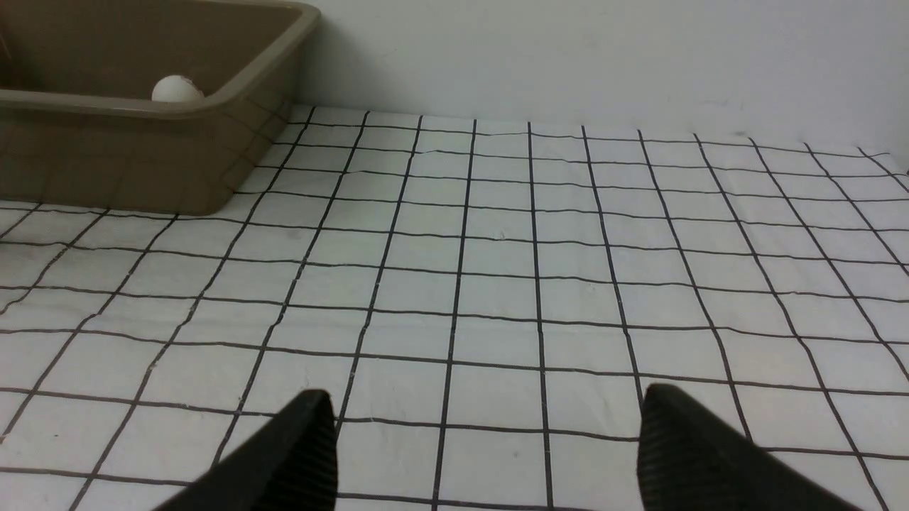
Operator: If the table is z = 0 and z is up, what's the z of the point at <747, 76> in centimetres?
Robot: Its height is 5 centimeters.
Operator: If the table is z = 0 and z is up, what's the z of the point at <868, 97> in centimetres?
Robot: It's 4 centimeters up.
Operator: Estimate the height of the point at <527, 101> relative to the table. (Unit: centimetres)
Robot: Its height is 2 centimeters.
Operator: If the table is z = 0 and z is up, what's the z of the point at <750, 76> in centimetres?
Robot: Its height is 5 centimeters.
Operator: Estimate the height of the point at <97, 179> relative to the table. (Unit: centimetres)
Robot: Its height is 3 centimeters.
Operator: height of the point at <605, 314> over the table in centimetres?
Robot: Its height is 0 centimeters.
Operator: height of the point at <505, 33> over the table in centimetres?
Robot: It's 8 centimeters up.
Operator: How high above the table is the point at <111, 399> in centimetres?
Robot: Its height is 0 centimeters.
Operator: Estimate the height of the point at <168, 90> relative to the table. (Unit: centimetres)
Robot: It's 6 centimeters up.
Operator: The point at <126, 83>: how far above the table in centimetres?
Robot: Its height is 2 centimeters.
